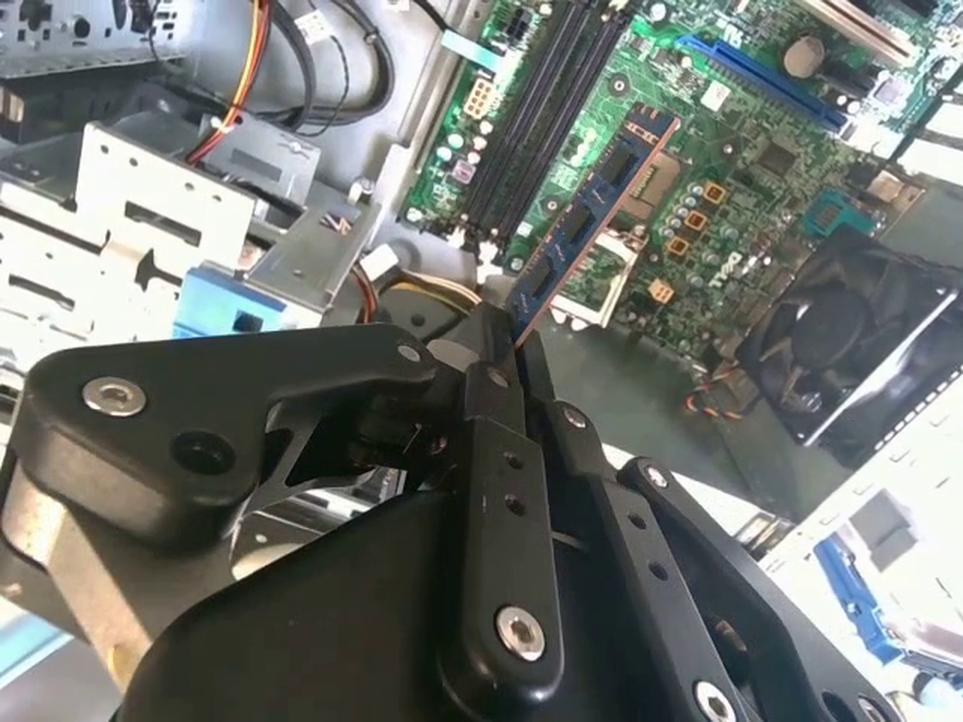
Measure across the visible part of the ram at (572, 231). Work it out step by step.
True span ~ 5.8 cm
Edges: (512, 315), (660, 111)
Span in pixels = sqrt((660 - 512)**2 + (315 - 111)**2) = 252 px
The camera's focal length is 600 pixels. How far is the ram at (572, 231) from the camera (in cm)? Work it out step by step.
Distance from the camera = focal length * true span / span in pixels = 600 * 5.8 / 252 = 13.8 cm
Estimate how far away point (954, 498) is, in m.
0.492
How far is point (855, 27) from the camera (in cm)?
30.3
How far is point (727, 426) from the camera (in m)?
0.359
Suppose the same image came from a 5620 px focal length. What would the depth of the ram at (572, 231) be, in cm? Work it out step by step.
Distance from the camera = focal length * true span / span in pixels = 5620 * 5.8 / 252 = 129.3 cm
